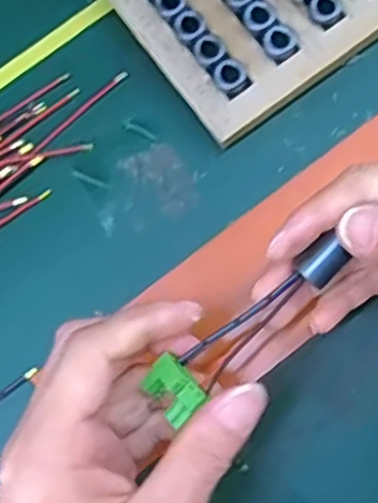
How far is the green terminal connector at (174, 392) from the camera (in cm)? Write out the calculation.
Opposite edges: (150, 366), (194, 414)
Physical span ≈ 2.7 cm
Span in pixels = sqrt((194 - 150)^2 + (414 - 366)^2) = 65 px
Focal length ≈ 730 px
Depth = focal length * physical span / span in pixels = 730 * 2.7 / 65 = 30.3 cm
